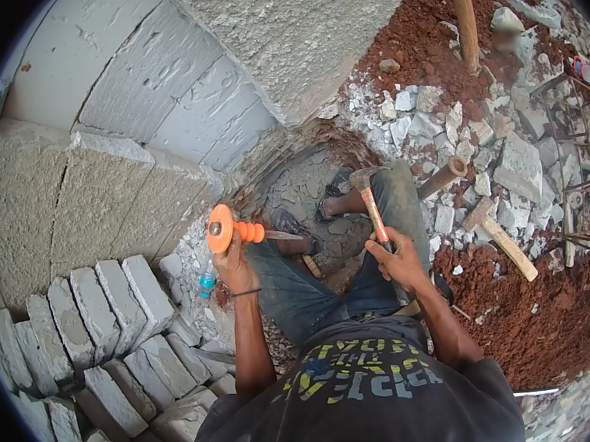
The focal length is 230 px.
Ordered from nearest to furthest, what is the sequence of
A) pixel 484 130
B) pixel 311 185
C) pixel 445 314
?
1. pixel 445 314
2. pixel 484 130
3. pixel 311 185

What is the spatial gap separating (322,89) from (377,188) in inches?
12.96

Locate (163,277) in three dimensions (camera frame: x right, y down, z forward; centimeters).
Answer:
(-50.7, 20.9, 74.0)

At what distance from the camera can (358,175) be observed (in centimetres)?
42.3

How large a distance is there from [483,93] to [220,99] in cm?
68.1

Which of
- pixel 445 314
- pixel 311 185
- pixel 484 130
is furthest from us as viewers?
pixel 311 185

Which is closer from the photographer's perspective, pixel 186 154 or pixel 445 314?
pixel 445 314

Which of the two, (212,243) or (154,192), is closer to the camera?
(212,243)

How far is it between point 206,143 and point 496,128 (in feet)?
2.563

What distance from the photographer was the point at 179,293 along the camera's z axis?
2.298 ft

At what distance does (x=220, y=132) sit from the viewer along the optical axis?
57.8cm

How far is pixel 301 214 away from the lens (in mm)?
1012

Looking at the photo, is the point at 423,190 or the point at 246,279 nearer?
the point at 246,279

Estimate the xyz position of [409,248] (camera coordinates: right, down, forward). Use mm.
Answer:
(196, 47, 352)

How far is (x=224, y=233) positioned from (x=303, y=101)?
0.446m

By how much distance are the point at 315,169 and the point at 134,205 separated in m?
0.759

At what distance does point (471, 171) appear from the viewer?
42.5 centimetres

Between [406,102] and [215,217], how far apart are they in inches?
21.47

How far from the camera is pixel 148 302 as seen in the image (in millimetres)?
489

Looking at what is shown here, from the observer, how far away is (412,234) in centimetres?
45.2

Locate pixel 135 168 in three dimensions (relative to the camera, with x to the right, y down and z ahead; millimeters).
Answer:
(-325, -108, 366)

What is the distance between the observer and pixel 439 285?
480 mm

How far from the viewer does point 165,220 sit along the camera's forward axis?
0.577 meters
